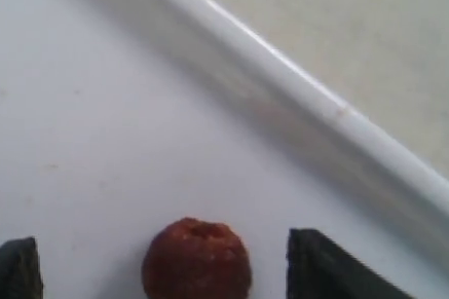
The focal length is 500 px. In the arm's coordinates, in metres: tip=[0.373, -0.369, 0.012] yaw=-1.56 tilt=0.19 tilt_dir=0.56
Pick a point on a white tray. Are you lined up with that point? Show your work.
White tray: pixel (28, 74)
Going straight down, the gripper lands at: (161, 265)
Gap right in the picture ≈ -0.040 m
Gap up in the picture ≈ 0.043 m
Picture right, in the arm's axes = (cos(yaw), sin(yaw)) = (cos(-1.56), sin(-1.56)) = (0.011, -1.000)
Picture up, in the arm's axes = (-sin(yaw), cos(yaw)) = (1.000, 0.011)
Move = gap right × picture right + gap up × picture up = -0.040 × (0.011, -1.000) + 0.043 × (1.000, 0.011) = (0.043, 0.040) m
Target = tip + move = (0.373, -0.369) + (0.043, 0.040) = (0.416, -0.329) m
Distance to move = √(0.043² + 0.040²) = 0.059 m
Lined up (within 0.02 m)? 0.059 ≥ 0.02, so no
